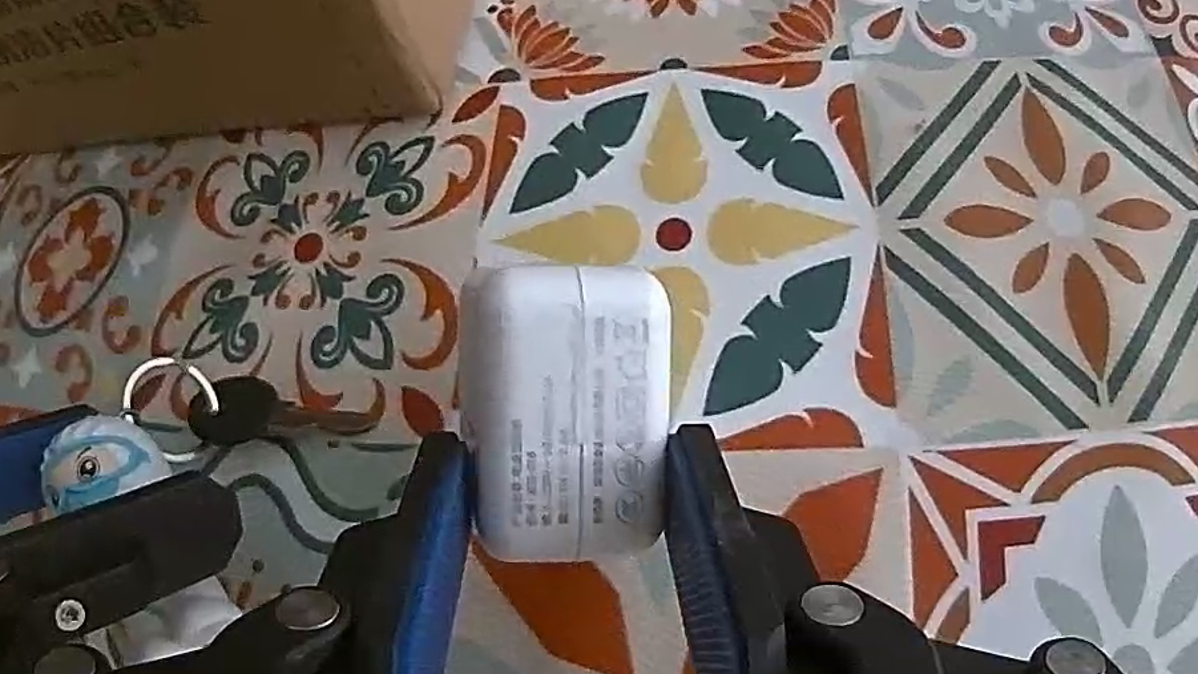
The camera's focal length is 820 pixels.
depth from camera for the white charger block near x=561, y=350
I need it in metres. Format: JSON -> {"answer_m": 0.110}
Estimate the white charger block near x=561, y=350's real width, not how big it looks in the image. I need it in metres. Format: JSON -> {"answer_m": 0.029}
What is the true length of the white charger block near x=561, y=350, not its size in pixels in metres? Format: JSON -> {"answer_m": 0.042}
